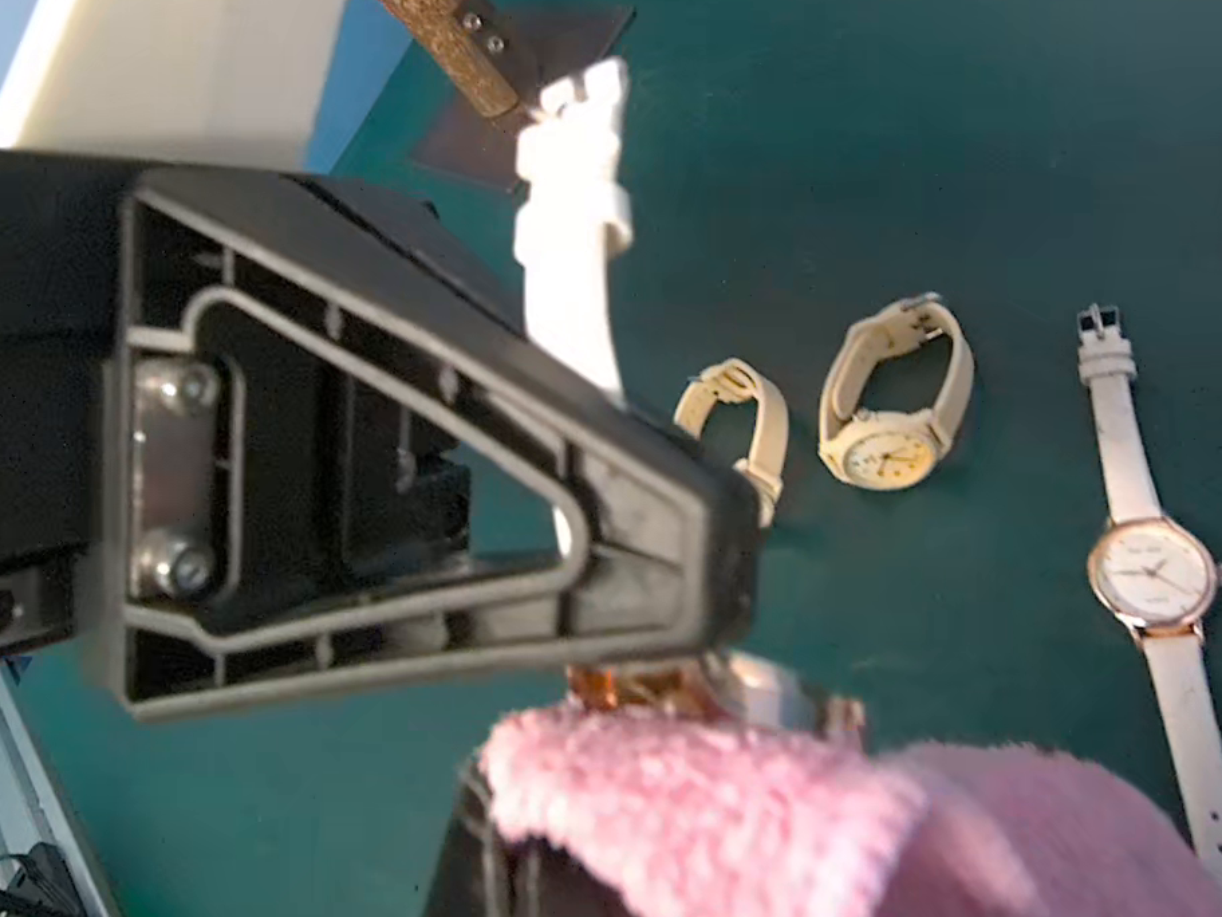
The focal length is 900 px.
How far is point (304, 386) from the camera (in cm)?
12.6
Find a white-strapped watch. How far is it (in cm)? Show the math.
Position in the image: (882, 447)
Opposite edges: (865, 488), (930, 293)
Size in the image = sqrt((930 - 865)**2 + (488 - 293)**2) = 206 px
Actual size ~ 7.4 cm
Depth = focal length * actual size / size in the image = 900 * 7.4 / 206 = 32.3 cm
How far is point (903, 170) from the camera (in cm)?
39.7
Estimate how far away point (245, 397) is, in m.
0.120
